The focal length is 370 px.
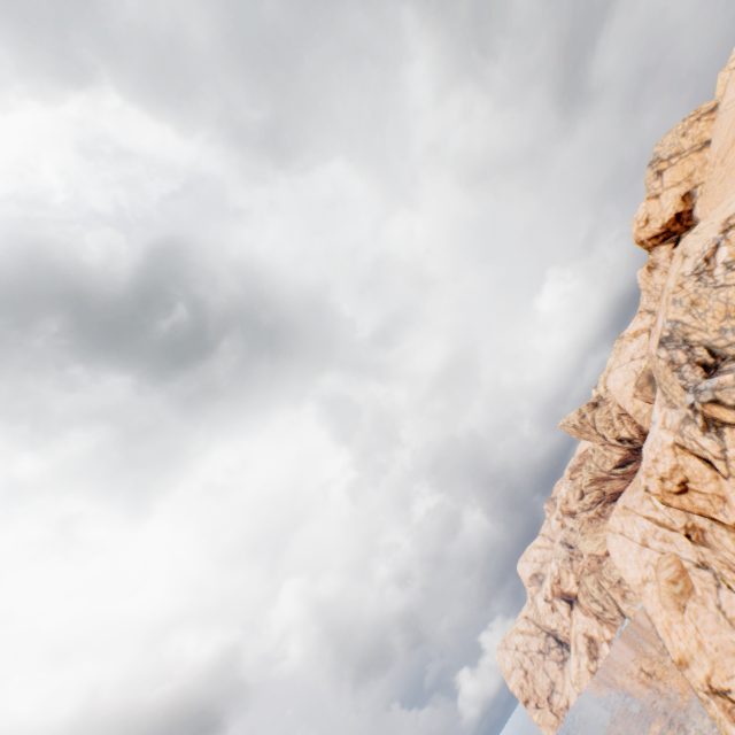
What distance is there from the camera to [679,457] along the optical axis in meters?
24.8

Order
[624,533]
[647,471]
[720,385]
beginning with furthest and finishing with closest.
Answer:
[624,533] > [647,471] > [720,385]

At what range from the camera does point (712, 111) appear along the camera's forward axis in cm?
3719

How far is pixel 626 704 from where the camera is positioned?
257ft

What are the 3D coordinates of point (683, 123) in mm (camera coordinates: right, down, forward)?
(34168, -26355, 39688)

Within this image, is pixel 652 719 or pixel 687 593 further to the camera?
pixel 652 719

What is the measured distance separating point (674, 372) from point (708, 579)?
92.3 ft

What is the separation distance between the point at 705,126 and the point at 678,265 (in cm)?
2528

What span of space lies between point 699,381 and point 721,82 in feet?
153

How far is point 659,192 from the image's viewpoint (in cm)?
3975

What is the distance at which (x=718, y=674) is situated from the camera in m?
36.1

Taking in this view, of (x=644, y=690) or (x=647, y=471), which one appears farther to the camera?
(x=644, y=690)

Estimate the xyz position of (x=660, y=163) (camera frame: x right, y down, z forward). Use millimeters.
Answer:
(32012, -22240, 40094)

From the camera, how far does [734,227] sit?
68.3ft

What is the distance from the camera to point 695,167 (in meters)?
36.8

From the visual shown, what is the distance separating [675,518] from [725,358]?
1594 cm

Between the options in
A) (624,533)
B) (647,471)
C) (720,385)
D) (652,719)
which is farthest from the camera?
(652,719)

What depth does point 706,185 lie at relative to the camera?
102 ft

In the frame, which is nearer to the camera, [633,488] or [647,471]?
[647,471]

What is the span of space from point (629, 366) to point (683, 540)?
20.9 m

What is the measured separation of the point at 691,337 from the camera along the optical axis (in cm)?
2256

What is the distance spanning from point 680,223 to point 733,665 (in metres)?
43.8

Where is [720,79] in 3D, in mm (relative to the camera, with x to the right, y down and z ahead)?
(41951, -34175, 43656)
